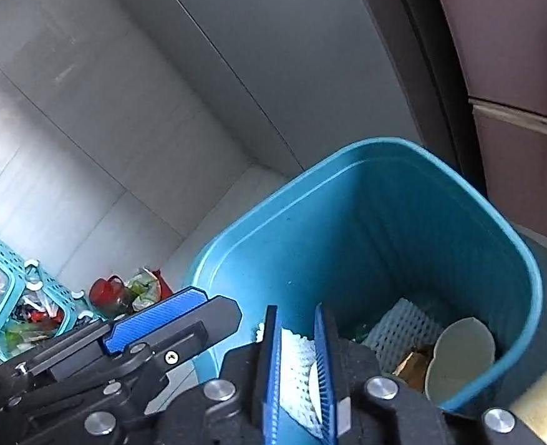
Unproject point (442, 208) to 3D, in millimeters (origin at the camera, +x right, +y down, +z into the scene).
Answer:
(109, -9, 230)

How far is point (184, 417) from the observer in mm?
68

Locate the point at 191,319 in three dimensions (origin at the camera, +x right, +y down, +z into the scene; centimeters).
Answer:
(-3.6, 4.2, 16.0)

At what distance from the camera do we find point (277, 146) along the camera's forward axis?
1.16 metres

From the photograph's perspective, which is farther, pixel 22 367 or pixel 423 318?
pixel 423 318

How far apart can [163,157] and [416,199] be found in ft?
4.03

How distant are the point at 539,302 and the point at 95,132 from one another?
131.6cm

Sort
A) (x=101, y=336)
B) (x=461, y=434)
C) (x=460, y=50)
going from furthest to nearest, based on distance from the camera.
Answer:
(x=460, y=50) > (x=101, y=336) > (x=461, y=434)

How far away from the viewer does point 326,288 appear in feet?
1.12

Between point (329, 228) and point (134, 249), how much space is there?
4.143 ft

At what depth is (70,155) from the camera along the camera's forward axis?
3.801ft

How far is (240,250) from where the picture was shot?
29.3 cm

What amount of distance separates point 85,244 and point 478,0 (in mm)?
1370

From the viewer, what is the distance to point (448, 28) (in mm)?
497

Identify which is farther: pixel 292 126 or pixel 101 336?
pixel 292 126

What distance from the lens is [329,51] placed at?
575 mm

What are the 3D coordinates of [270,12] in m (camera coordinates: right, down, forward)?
(-0.009, -0.359, 0.587)

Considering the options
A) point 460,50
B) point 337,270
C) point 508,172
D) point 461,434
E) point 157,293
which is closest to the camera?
point 461,434

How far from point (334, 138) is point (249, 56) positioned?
10.29 inches

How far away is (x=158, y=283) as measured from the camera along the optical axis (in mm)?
1430

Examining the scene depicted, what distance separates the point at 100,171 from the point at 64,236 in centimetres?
26.8

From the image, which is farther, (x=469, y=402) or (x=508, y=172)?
(x=508, y=172)

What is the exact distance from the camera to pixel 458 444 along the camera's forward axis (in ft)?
0.22
